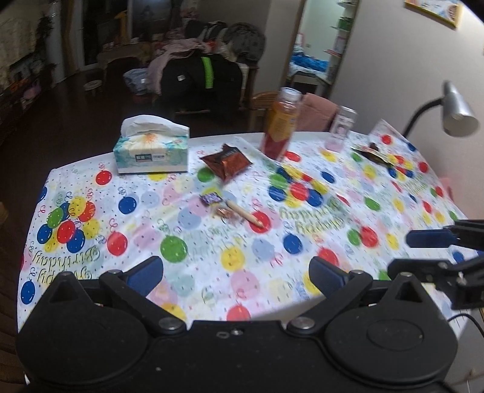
The orange drink bottle @ (279, 124) width?
=> 6.4 centimetres
which one is more distant the orange drink bottle @ (279, 124) or the balloon-print tablecloth @ (211, 251)
=> the orange drink bottle
Which one is farther, camera-wise: the dark snack wrapper @ (373, 154) or the tissue box @ (151, 148)?
=> the dark snack wrapper
